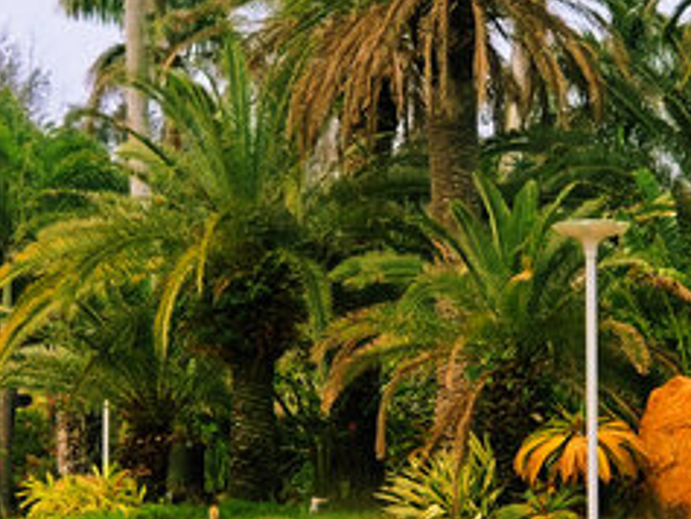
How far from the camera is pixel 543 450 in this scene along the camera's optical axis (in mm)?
24371

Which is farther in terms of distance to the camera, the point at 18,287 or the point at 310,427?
the point at 18,287

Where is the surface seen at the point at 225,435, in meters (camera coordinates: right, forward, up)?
(-1.79, 33.78, -2.64)

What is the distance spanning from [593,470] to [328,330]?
5.43 m

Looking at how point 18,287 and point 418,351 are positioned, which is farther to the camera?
point 18,287

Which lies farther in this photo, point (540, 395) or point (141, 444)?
point (141, 444)

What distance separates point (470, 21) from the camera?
28.0 meters

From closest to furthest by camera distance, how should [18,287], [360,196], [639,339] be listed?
[639,339]
[360,196]
[18,287]

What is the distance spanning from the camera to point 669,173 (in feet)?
127

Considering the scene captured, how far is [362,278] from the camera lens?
27.1 meters

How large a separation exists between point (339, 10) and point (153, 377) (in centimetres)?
590

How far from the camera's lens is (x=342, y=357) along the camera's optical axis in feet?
86.7

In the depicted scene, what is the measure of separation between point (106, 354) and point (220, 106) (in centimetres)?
407

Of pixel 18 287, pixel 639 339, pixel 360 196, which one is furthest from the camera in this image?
pixel 18 287

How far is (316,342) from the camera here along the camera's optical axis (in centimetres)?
2693

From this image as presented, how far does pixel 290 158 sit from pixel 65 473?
8.71 meters

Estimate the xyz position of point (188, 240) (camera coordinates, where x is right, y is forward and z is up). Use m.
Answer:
(-2.00, 28.60, 0.24)

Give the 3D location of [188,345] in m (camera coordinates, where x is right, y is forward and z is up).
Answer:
(-2.06, 29.48, -1.12)

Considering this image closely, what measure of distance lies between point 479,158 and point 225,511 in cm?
568

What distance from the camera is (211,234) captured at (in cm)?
2774

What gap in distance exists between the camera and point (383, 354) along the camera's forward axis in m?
26.3

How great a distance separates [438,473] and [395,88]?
484 centimetres

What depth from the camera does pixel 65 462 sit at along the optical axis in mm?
38273
